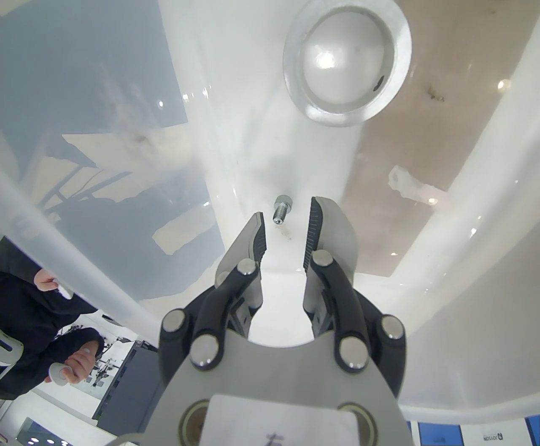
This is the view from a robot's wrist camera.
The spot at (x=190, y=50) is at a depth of 9.2 centimeters.
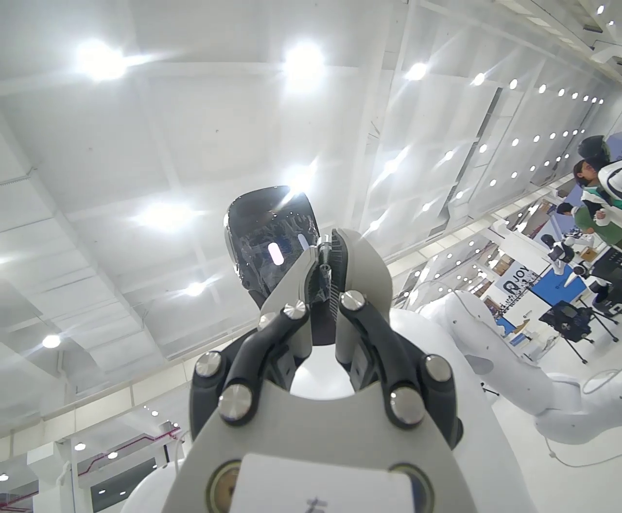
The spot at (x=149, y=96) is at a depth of 229.5 centimeters.
